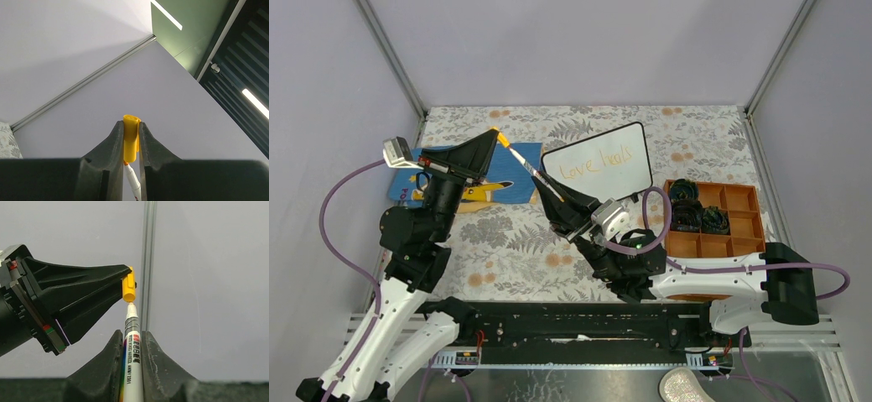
range the cap near (128, 289) to point (137, 250) (mm) = 685
more remote of the cap near (128, 289) and the white marker near (131, 361) = cap
straight-line distance the white marker near (131, 361) to point (27, 211) (mm) = 633
point (72, 301) → point (26, 357) length (mm) = 523
point (252, 269) camera distance (mm) = 683
point (26, 357) distance to camera (mm) = 658
point (29, 268) z distance from camera (mm) = 241
depth of point (17, 263) (mm) = 258
